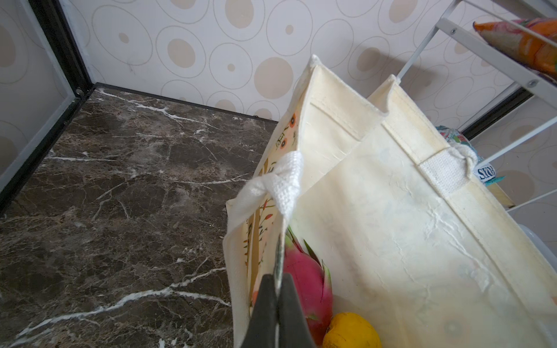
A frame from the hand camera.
What's the depth of the yellow fruit at pixel column 351, row 330 in this frame (cm)? Number only. 23.5
Estimate how far from the lens the pink dragon fruit at pixel column 307, row 280 is. Report lengths in cm. Number only. 26.9
distance camera point column 457, row 90
Report lengths in cm. Number only. 60.1
Work out how far the white handle at pixel column 286, row 180 is from the yellow fruit at pixel column 351, row 330. Report lengths in cm. Number only. 23.7
Which one is closer to the lens, point column 282, row 91 or the white handle at pixel column 286, row 180, in this image? white handle at pixel column 286, row 180
Please tell me the depth of point column 155, row 335 as seen from the camera. Report lengths in cm. Number only. 24.4
Where along the depth axis is point column 148, row 144, counting from the camera (cm)? Number only. 39.3
